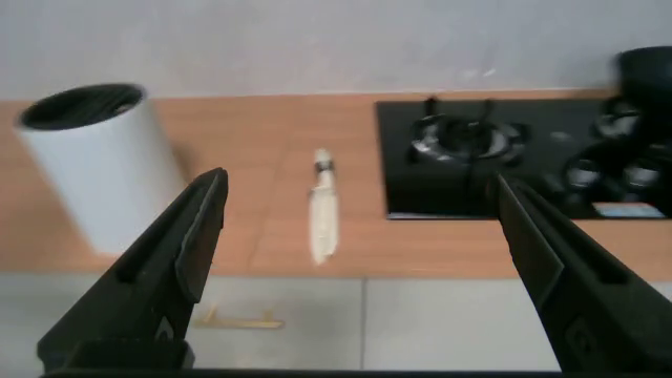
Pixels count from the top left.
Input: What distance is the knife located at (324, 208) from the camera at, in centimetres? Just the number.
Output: 53
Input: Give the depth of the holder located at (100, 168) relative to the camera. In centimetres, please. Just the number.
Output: 40
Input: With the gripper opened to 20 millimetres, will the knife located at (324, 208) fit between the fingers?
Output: no
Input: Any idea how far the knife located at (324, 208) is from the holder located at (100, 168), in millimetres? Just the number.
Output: 298
